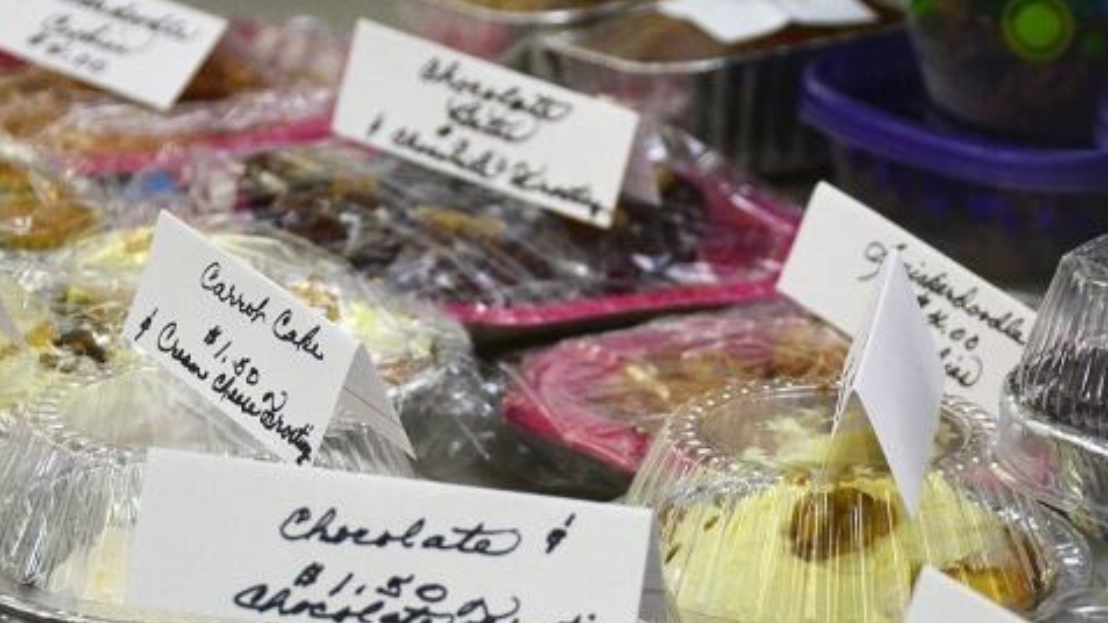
the white paper card at (386, 559) z distance from camera: 0.79 metres
